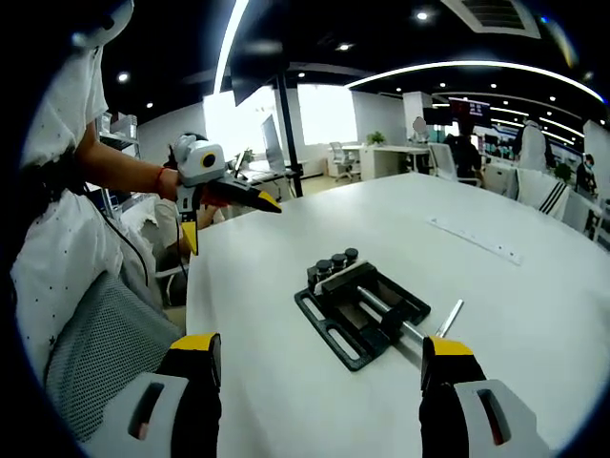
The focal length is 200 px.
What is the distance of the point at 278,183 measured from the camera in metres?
1.148

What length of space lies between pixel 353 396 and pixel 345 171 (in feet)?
14.457

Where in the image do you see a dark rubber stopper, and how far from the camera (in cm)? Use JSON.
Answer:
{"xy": [335, 263], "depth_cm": 26.9}

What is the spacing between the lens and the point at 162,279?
2.533 feet

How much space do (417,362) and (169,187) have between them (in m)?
0.440

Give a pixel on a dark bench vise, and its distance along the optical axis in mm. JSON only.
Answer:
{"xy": [367, 310], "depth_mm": 232}

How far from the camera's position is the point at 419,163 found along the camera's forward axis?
131.78 inches

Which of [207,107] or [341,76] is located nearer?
[207,107]

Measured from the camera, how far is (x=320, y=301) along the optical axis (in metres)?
0.265

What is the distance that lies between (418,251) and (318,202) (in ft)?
1.379

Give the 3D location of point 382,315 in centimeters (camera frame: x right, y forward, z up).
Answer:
(7.7, 21.0, -8.5)

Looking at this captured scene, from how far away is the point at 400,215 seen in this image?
0.520m

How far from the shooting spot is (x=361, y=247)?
398mm

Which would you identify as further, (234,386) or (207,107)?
(207,107)

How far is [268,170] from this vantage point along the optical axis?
0.891m

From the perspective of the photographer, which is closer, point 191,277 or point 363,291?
point 363,291

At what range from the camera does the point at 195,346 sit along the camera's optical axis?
7.5 cm

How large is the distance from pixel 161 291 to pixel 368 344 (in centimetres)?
102.1

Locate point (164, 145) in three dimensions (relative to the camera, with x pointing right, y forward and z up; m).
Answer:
(-3.025, 2.891, 1.915)
